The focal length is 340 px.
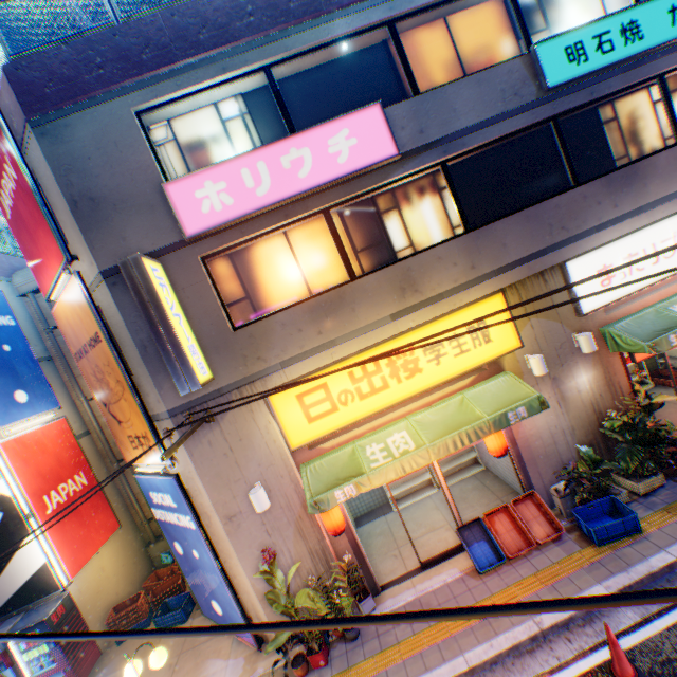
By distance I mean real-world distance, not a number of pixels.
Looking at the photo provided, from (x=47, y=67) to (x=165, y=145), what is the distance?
7.11 feet

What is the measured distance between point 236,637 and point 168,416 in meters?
5.91

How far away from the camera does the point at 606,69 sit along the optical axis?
734cm

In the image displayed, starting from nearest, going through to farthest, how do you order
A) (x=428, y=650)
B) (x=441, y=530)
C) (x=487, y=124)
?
(x=428, y=650), (x=487, y=124), (x=441, y=530)

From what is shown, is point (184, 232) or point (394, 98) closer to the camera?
point (184, 232)

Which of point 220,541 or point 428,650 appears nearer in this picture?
point 428,650

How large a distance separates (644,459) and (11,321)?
1808cm

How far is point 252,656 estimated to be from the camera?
7.54 meters

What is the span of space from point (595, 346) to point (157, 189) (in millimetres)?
9775

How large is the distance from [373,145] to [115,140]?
4976 millimetres

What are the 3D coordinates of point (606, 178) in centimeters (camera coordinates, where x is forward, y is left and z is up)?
(750, -594, 355)

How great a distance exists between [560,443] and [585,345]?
7.89ft

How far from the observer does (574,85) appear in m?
7.33

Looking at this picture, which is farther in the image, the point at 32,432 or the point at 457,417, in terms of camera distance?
the point at 32,432

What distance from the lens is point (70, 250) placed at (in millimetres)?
6832

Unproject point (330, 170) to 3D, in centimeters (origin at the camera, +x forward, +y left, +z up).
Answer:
(675, 16, 334)

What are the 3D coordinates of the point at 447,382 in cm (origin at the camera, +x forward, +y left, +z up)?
(794, -257, -103)

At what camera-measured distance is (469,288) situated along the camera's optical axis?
7.34 m

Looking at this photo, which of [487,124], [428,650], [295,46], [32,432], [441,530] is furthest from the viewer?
[32,432]

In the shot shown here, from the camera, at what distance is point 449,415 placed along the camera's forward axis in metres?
7.25

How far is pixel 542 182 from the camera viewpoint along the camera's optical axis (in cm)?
805

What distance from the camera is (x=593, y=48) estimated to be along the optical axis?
23.8 feet

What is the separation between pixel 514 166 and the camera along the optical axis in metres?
7.96
